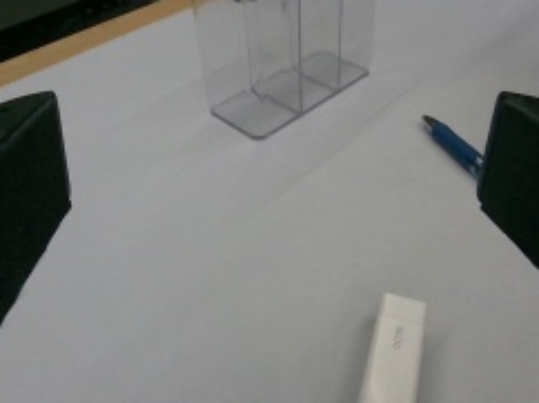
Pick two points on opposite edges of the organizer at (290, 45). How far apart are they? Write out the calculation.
Real size ≈ 12.9 cm
Opposite edges: (204, 68), (375, 4)
Size in pixels = sqrt((375 - 204)^2 + (68 - 4)^2) = 183 px
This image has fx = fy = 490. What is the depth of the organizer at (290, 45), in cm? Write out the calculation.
Depth = focal length * real size / size in pixels = 490 * 12.9 / 183 = 34.5 cm
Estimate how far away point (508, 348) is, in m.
0.206
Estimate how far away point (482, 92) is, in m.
0.357
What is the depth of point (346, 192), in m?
0.291
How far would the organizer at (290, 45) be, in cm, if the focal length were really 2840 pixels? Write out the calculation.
Depth = focal length * real size / size in pixels = 2840 * 12.9 / 183 = 200.2 cm
